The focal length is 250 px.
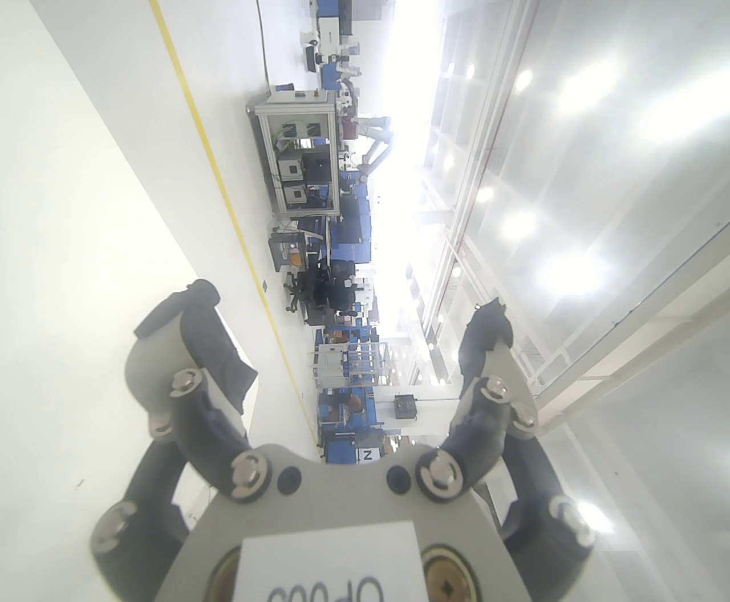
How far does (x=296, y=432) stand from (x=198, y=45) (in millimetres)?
4534

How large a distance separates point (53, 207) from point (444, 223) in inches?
248.28

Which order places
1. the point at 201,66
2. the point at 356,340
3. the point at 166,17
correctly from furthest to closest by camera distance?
1. the point at 356,340
2. the point at 201,66
3. the point at 166,17

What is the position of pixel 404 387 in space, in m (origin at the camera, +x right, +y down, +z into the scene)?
(1.496, 2.481, 7.089)

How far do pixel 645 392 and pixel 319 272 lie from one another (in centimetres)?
478.4

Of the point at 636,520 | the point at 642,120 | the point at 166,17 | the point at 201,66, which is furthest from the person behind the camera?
the point at 636,520

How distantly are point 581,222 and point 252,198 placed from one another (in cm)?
416.2

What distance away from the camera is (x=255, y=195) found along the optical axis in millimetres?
2727

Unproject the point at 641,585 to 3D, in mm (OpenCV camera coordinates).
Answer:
(3681, 3628, 3216)

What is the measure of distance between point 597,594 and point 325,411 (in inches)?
194.37

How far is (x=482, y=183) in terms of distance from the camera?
4981mm

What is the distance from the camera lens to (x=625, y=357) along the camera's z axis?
3.383m

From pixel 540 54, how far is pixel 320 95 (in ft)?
10.773

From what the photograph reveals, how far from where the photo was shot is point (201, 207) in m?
1.767

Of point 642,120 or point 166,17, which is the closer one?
point 166,17

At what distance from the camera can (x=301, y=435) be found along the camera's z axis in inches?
173.17

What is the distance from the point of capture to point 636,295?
2.932m

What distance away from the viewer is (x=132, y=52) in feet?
4.070

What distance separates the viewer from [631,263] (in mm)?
2933

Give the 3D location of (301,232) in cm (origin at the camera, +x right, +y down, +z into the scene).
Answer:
(-63.2, -85.3, 326.2)

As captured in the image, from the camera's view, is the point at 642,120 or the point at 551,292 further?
the point at 551,292

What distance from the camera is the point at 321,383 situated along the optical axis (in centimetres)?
584.2
